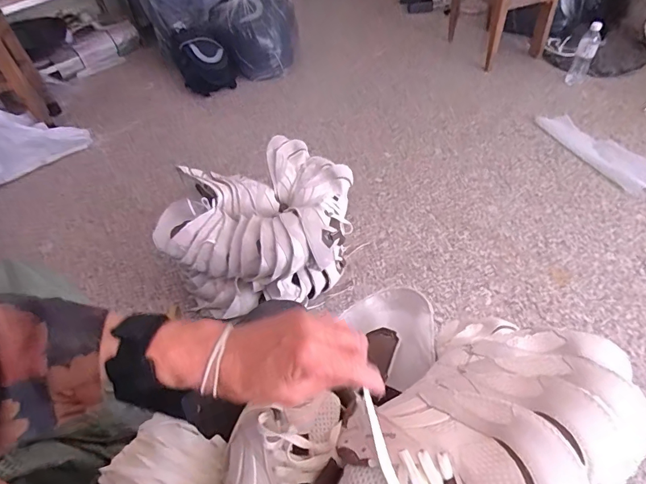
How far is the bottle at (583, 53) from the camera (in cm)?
144.6
